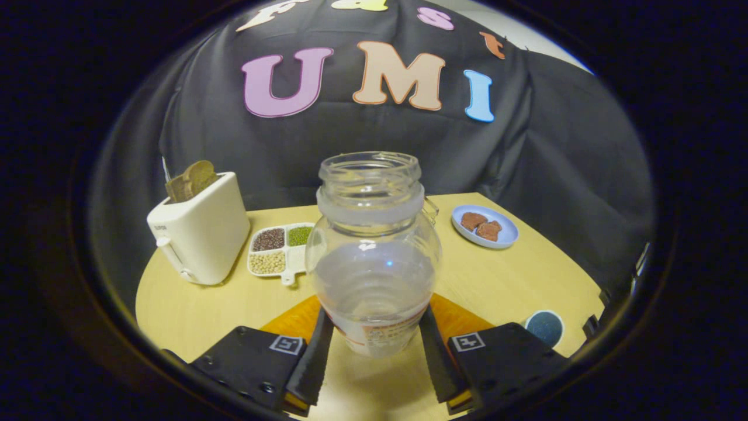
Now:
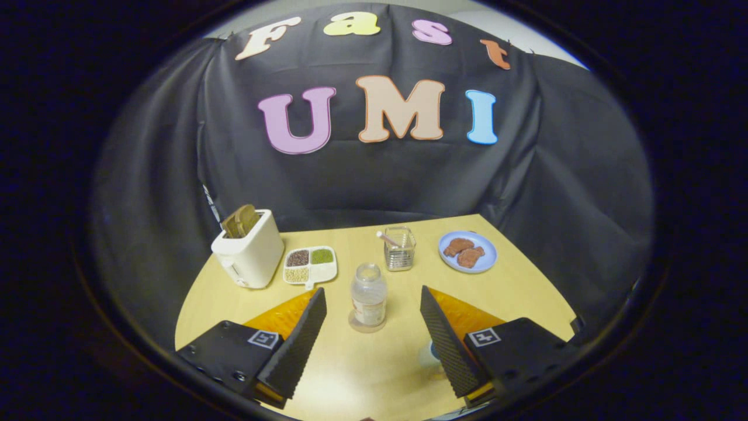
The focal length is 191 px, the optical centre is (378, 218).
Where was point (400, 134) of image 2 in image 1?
[398, 100]
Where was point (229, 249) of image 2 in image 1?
[166, 217]
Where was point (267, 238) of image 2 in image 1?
[224, 207]
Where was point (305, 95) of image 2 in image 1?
[298, 54]
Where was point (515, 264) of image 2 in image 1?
[534, 240]
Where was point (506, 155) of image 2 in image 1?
[502, 135]
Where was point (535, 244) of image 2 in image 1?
hidden
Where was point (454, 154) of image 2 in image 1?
[452, 128]
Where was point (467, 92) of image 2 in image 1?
[466, 71]
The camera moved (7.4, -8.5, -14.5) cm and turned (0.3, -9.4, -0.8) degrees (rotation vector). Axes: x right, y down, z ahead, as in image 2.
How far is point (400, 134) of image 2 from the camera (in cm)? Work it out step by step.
Same point in image 1: (398, 100)
Lens distortion: too large to triangulate
Depth by eye ≈ 64.8 cm
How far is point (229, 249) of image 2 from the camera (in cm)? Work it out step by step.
Same point in image 1: (166, 217)
Lens distortion: too large to triangulate
Depth by eye ≈ 33.2 cm
